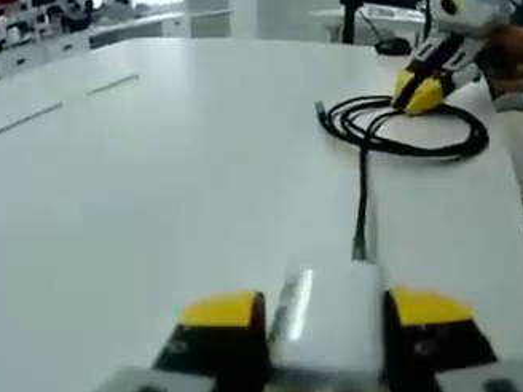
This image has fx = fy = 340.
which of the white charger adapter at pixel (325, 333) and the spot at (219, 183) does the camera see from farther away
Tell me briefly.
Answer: The spot at (219, 183).
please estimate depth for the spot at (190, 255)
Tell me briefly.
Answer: Maybe 0.182 metres.
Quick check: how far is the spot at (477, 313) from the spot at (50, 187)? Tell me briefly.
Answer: 0.310 metres
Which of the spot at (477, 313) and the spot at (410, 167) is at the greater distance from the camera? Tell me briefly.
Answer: Probably the spot at (410, 167).
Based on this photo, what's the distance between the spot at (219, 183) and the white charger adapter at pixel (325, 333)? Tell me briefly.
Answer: Just about 0.164 metres.
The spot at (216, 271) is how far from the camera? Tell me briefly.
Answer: It's roughly 0.171 metres from the lens.
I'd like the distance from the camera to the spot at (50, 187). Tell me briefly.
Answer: It's 0.248 metres away.
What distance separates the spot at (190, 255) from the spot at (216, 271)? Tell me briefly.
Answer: They're about 0.020 metres apart.
